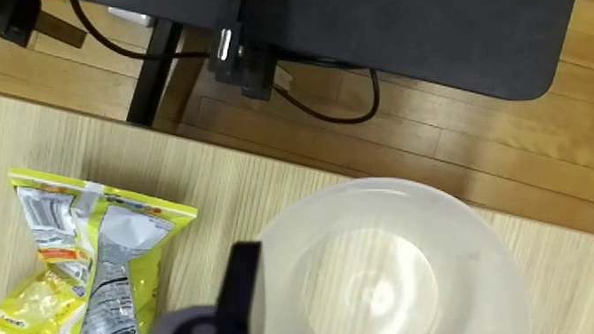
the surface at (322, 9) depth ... 44.6 cm
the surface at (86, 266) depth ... 47.2 cm
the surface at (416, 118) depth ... 125.6 cm
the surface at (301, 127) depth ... 126.6 cm
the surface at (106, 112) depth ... 129.3 cm
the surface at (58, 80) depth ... 129.9 cm
